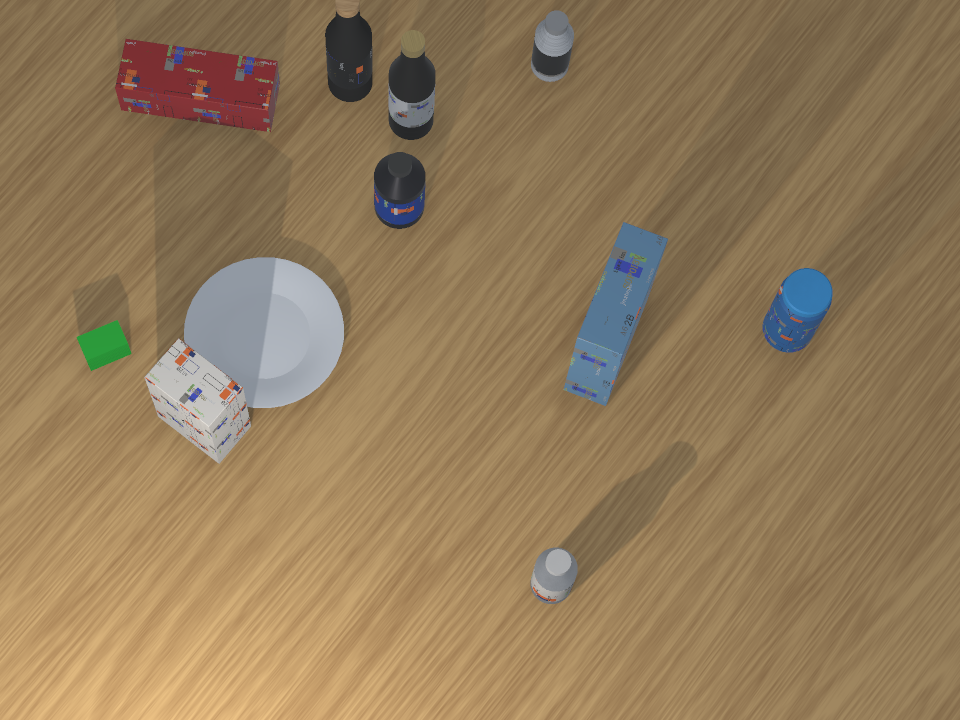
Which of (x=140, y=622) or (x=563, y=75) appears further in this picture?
(x=563, y=75)

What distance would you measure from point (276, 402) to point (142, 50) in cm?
50.1

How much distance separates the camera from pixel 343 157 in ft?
9.333

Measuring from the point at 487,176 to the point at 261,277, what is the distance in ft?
1.083

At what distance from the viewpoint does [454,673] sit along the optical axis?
2.636m

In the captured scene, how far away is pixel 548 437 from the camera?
2.736 m

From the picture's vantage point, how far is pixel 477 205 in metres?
2.831

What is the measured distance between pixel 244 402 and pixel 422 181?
368 mm

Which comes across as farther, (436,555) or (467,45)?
(467,45)

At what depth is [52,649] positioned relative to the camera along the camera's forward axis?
8.613 feet

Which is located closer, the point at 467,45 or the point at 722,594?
the point at 722,594

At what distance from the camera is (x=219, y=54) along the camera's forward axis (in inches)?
110.52

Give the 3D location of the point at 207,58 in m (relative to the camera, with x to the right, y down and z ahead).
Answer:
(-0.356, -0.394, 2.805)

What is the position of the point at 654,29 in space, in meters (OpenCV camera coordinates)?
(0.237, -0.450, 2.923)

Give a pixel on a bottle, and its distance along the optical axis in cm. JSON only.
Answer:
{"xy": [349, 53], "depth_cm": 273.6}

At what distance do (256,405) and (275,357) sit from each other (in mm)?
74

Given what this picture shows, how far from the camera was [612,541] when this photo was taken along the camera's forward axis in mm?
2697

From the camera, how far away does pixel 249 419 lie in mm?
2693
